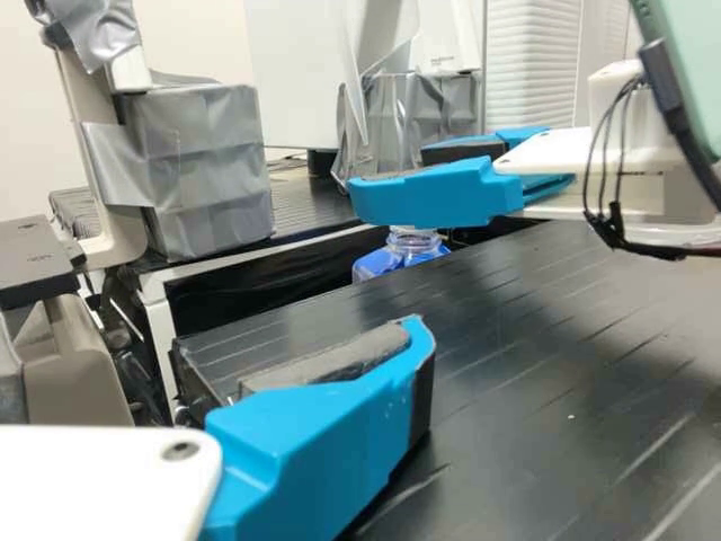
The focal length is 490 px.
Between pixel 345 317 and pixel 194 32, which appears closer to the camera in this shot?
pixel 345 317

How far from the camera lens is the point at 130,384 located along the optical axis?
423mm

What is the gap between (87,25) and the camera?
0.913ft

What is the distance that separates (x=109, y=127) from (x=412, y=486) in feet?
0.94

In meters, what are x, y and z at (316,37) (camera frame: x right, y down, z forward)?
(-0.052, -0.272, 0.576)

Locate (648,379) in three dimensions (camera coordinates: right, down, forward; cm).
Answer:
(10.6, 4.0, 18.4)

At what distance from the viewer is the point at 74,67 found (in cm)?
30.1

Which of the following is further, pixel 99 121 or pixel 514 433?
pixel 99 121

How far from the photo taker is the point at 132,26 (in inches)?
11.24

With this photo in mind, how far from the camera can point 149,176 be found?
323mm

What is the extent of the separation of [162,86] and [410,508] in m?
0.30

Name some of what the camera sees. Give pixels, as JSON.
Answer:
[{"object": "blue-filled bottle", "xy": [389, 263]}]

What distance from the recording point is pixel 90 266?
336mm

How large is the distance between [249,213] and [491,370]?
0.23m

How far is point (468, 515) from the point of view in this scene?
129 mm

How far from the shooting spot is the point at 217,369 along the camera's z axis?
0.21m

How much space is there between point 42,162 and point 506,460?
1080mm
